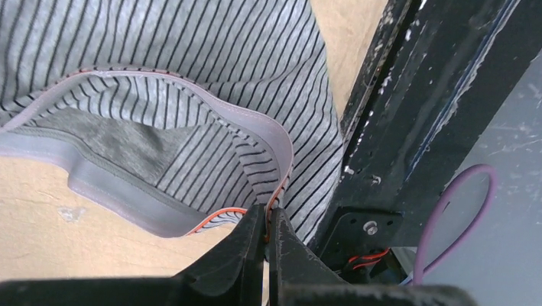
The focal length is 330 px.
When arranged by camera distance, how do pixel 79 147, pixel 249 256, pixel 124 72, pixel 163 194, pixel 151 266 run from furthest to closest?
pixel 151 266
pixel 163 194
pixel 79 147
pixel 124 72
pixel 249 256

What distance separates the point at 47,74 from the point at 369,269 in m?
0.325

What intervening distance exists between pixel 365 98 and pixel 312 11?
76 mm

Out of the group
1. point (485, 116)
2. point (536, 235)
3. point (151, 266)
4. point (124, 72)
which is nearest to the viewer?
point (124, 72)

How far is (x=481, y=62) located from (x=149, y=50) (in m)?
0.224

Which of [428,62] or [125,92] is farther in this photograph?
[428,62]

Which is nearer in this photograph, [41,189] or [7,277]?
[41,189]

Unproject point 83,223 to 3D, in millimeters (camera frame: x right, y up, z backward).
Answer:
(-139, -53, -250)

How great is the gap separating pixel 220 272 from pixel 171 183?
16.1cm

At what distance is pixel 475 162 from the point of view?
29.1 cm

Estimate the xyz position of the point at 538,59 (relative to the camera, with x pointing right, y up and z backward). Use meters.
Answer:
(0.202, 0.071, -0.238)

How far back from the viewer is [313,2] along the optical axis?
19.2 centimetres

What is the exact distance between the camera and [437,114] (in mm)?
252

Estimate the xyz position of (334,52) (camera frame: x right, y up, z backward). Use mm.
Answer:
(41, 65, -213)

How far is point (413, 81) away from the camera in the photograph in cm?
23.2

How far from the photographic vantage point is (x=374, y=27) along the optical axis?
208 mm

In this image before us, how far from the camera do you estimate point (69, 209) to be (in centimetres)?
23.9

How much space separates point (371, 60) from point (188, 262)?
229mm

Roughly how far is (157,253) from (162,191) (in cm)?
8.5

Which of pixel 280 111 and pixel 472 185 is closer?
pixel 280 111

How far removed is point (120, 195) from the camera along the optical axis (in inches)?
8.79

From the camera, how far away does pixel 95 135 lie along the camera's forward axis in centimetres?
20.4

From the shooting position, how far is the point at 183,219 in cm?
23.5
